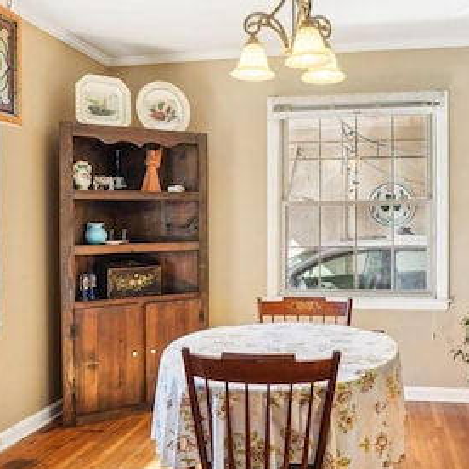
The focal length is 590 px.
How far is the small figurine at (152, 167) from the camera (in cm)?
416.4
